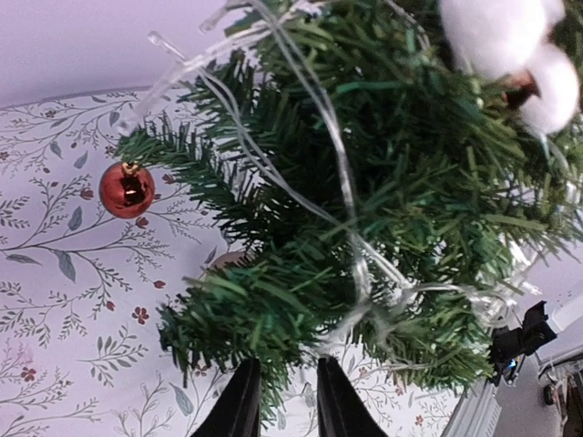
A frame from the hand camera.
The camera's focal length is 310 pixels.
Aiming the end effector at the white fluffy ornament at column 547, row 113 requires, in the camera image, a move up.
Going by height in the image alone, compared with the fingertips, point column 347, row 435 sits lower.
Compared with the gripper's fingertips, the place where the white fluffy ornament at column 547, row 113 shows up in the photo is higher.
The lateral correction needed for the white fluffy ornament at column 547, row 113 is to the right.
